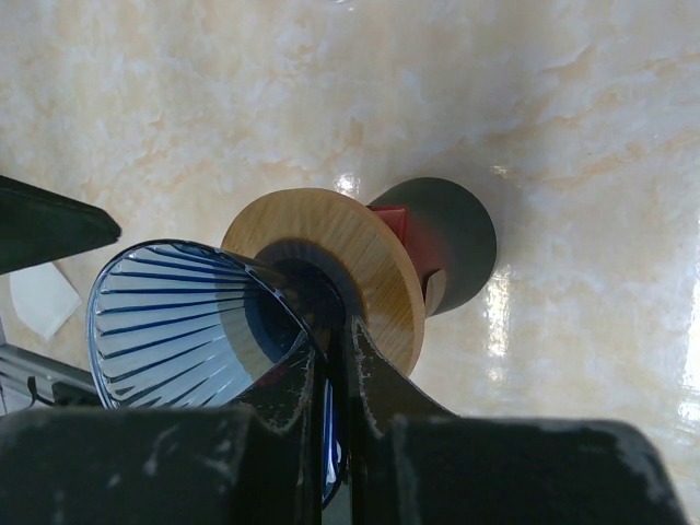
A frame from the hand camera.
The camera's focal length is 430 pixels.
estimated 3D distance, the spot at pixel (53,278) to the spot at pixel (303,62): 47.7 centimeters
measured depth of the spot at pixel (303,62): 31.4 centimeters
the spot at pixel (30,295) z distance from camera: 61.8 centimeters
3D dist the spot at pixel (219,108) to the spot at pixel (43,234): 24.0 centimeters
